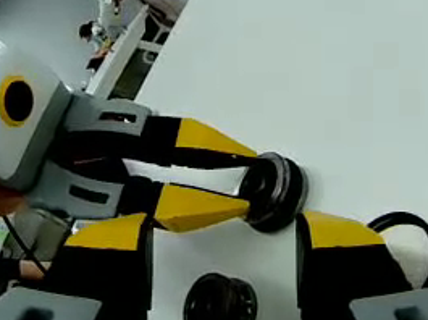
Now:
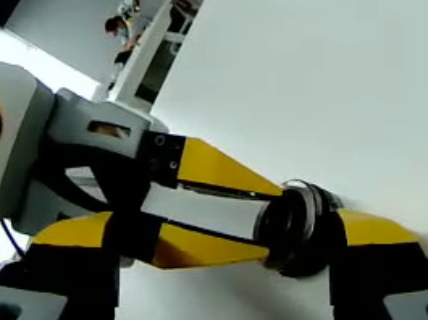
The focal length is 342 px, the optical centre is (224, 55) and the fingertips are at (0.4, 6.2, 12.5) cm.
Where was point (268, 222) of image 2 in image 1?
[247, 184]
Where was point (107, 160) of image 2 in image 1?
[117, 133]
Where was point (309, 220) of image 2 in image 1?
[277, 186]
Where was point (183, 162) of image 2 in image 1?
[179, 135]
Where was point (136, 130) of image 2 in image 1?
[141, 116]
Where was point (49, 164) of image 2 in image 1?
[61, 147]
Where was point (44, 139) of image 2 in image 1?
[60, 126]
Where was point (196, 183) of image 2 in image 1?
[190, 149]
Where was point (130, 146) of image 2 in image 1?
[136, 128]
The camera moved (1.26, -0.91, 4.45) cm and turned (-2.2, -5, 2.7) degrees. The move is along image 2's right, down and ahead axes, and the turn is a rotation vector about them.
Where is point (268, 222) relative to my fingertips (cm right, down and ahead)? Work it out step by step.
In image 1: (247, 184)
Lens distortion: too large to triangulate
Depth ≈ 13.4 cm
Right of the camera ≈ 1.9 cm
Down from the camera ≈ 7.2 cm
From the fingertips = (right, down, depth) − fingertips = (1.9, 7.2, 13.4) − (0.4, 6.2, 12.5) = (1.5, 1.0, 0.9) cm
Between the fingers? maybe
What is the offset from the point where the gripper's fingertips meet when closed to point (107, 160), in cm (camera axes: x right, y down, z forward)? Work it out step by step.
In image 1: (117, 133)
Lens distortion: large, but it mostly cancels out here
Corrected for the turn = (117, 133) rotated by (2.2, 5, -2.7) degrees = (153, 122)
Disparity in x = 153 − 107 = 46 px
Pixels from centre = 153 − 224 = -71 px
Depth = (focal length × move right − pixels from centre × move ahead) ÷ disparity = (342 × 1.26 − (-71) × 4.45) ÷ 46 = (430.92 − (-315.95)) ÷ 46 = 746.87 ÷ 46 = 16.2 cm
Right of the camera ≈ -6.0 cm
Down from the camera ≈ 5.4 cm
From the fingertips = (right, down, depth) − fingertips = (-6.0, 5.4, 16.2) − (0.4, 6.2, 12.5) = (-6.4, -0.8, 3.7) cm
Between the fingers? no
